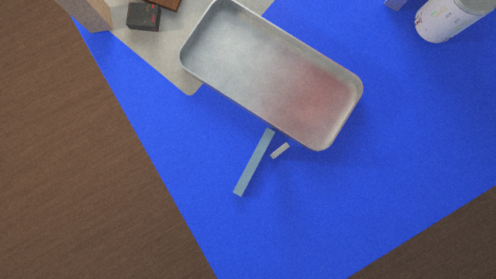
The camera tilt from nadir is 6 deg.
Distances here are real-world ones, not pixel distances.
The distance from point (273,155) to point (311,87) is 15 cm.
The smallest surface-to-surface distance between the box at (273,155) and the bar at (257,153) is 1 cm.
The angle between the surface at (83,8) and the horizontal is 90 deg.
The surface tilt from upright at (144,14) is 90 deg.
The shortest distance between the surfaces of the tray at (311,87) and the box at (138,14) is 6 cm.
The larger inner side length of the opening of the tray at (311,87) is 29 cm.
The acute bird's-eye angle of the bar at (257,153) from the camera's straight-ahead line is 27 deg.
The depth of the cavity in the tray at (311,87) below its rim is 2 cm.
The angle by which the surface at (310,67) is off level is 0 deg.
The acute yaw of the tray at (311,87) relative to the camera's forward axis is 58 deg.
